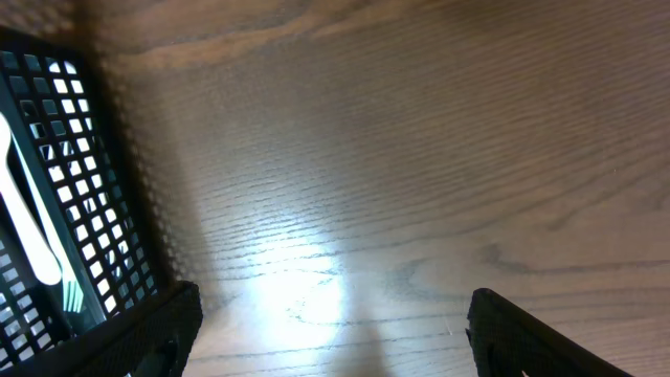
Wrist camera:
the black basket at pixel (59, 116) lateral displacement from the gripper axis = left 16.1 cm
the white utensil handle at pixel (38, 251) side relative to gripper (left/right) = left
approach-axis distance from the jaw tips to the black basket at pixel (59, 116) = 12.4 cm
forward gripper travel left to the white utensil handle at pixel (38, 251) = 14.7 cm
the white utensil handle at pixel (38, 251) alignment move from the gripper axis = left 23.3 cm and down 8.6 cm
